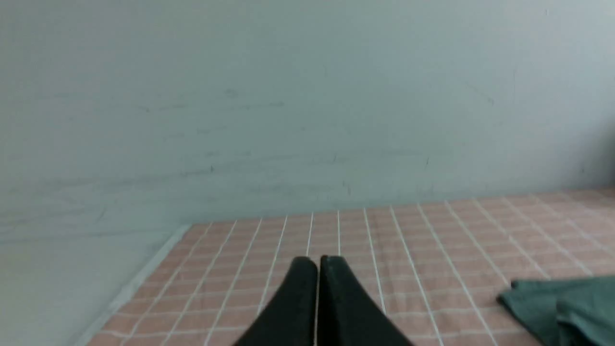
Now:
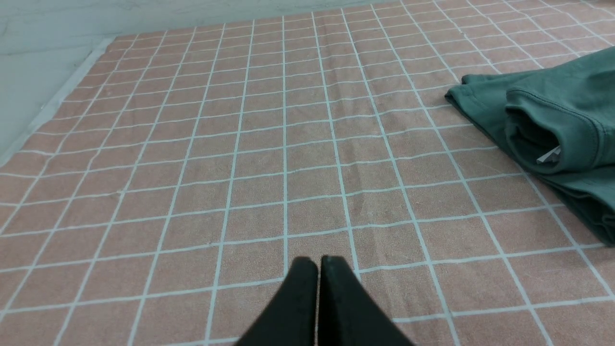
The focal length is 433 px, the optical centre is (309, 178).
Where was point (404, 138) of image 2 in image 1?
[459, 341]
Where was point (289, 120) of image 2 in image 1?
hidden
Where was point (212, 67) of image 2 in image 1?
[275, 255]
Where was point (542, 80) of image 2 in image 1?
[591, 293]
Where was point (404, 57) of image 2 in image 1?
[453, 256]
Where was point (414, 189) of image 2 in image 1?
out of view
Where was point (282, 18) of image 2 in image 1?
[338, 213]
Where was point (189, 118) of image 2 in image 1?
[252, 306]
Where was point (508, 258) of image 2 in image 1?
out of view
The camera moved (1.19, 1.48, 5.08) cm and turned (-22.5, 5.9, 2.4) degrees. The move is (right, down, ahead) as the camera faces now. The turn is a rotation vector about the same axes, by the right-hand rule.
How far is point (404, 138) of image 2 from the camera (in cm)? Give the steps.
In image 1: (459, 341)
Lens distortion: small
Corrected for the turn = (459, 341) rotated by (22.5, -5.9, -2.4) degrees = (405, 157)
Shift in y = 157 − 138 = 19 px
Pixels from centre = 157 − 178 = -21 px
Depth = (focal length × move down − pixels from centre × move ahead) ÷ shift = (433 × 1.48 − (-21) × 5.08) ÷ 19 = (640.84 − (-106.68)) ÷ 19 = 747.52 ÷ 19 = 39.3 cm
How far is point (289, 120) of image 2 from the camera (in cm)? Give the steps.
In image 1: hidden, so can't triangulate
Estimated depth ≈ 45.3 cm
